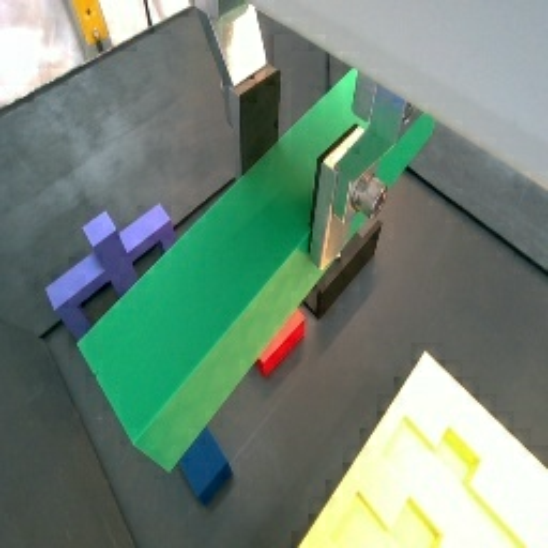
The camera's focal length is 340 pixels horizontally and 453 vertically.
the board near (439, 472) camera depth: 30 centimetres
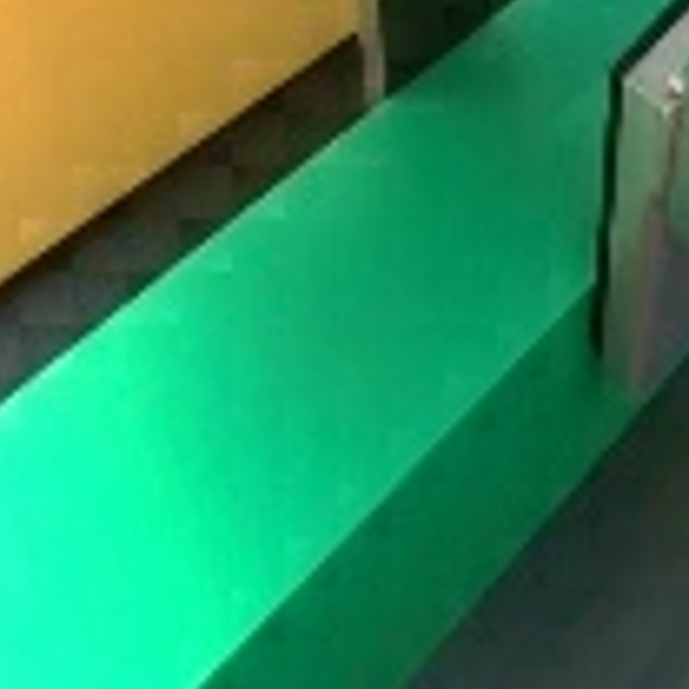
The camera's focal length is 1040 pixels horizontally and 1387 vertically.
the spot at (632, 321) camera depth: 14 centimetres
